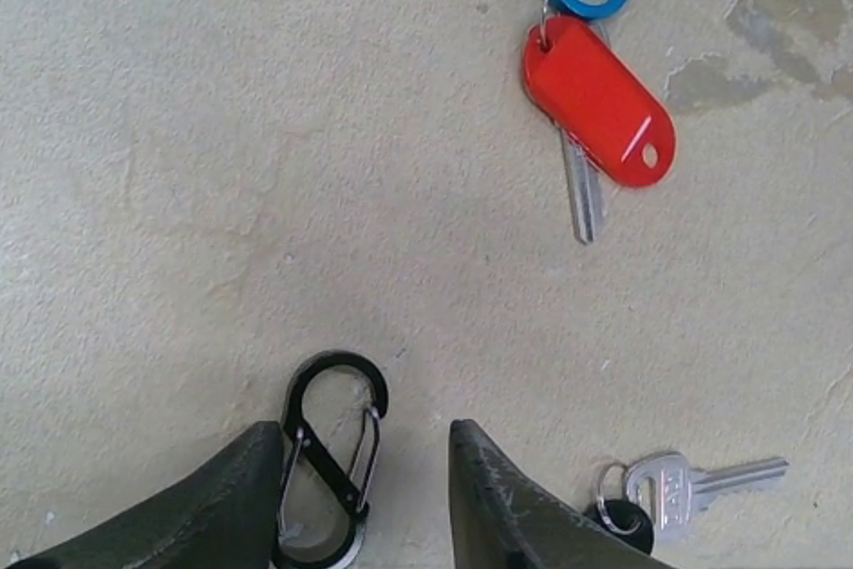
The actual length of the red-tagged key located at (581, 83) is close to 0.05 metres.
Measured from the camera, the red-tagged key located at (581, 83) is 0.16 metres away.
